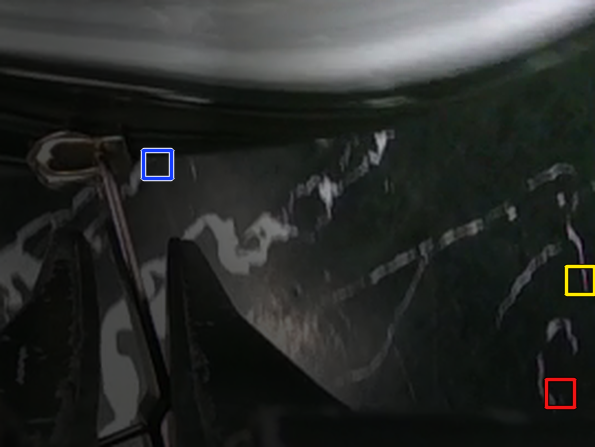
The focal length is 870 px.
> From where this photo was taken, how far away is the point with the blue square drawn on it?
Close to 10.1 inches.
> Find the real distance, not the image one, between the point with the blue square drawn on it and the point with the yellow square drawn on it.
~4.8 inches
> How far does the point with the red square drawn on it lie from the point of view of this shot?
Approximately 9.8 inches.
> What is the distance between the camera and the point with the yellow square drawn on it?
Roughly 9.7 inches.
